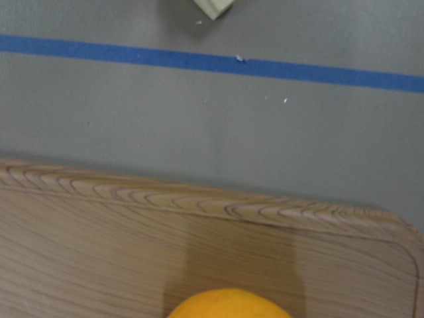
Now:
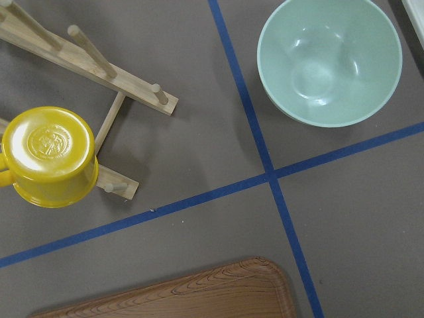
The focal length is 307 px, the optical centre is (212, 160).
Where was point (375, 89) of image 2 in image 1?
out of view
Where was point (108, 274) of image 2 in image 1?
[115, 136]
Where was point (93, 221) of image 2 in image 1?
[128, 34]
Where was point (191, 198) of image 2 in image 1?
[315, 67]
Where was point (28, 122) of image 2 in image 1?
out of view
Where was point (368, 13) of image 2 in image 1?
out of view
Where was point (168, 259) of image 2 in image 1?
[234, 153]
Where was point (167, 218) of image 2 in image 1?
[260, 84]
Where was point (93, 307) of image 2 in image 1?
[63, 177]
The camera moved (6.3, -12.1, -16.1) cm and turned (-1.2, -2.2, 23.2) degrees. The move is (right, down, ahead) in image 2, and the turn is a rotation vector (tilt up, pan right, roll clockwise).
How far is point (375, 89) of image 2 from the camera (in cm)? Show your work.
Match in image 1: out of view, so can't triangulate
Estimated depth ≈ 29.6 cm
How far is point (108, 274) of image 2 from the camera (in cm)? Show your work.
Match in image 1: (115, 136)
Lens distortion: small
Corrected for the turn = (115, 136) rotated by (1.2, 2.2, -23.2) degrees = (125, 167)
Disparity in y = 167 − 274 = -107 px
Pixels from centre = 167 − 160 = 7 px
Depth = (focal length × move down − pixels from centre × move ahead) ÷ disparity = (307 × (-12.1) − 7 × (-16.1)) ÷ (-107) = (-3714.7 − (-112.7)) ÷ (-107) = -3602 ÷ (-107) = 33.7 cm
